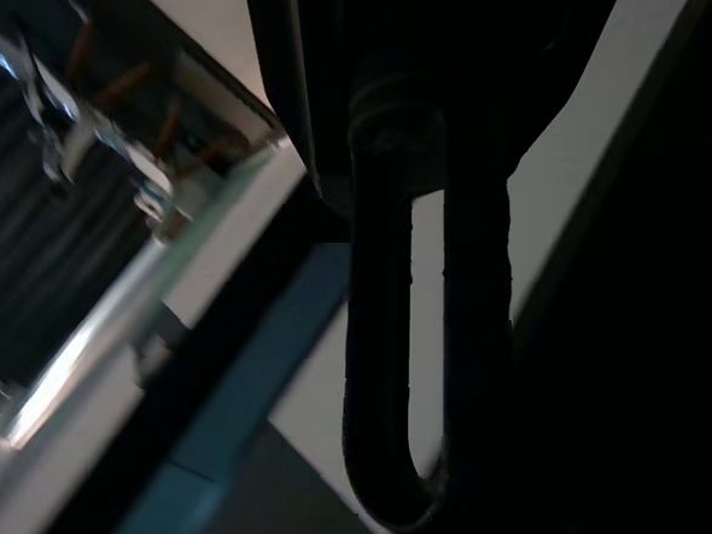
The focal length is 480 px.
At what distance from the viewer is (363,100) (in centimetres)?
5.9

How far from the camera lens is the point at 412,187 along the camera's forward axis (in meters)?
0.07

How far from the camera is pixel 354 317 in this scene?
6.2cm

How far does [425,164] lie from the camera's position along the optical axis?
6.2cm

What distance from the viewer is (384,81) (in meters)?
0.06

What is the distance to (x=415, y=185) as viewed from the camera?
0.06m

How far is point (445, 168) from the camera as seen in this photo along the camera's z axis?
5.8 cm

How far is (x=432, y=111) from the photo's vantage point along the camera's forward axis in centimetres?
5.7

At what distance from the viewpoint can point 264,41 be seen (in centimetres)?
6.1
